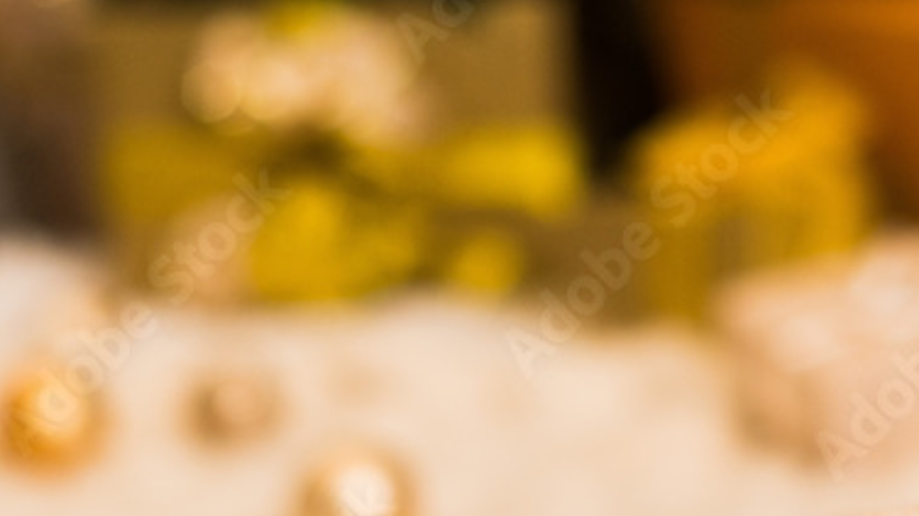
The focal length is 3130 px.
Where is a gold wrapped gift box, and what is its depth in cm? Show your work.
Location: (333, 140)
Endpoints: (103, 155), (573, 130)
Size in the image = sqrt((573 - 103)^2 + (155 - 130)^2) = 471 px
True size: about 20.3 cm
Depth = focal length * true size / size in the image = 3130 * 20.3 / 471 = 134.9 cm
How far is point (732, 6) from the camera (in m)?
1.435
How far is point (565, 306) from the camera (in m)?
1.344
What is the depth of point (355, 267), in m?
1.355
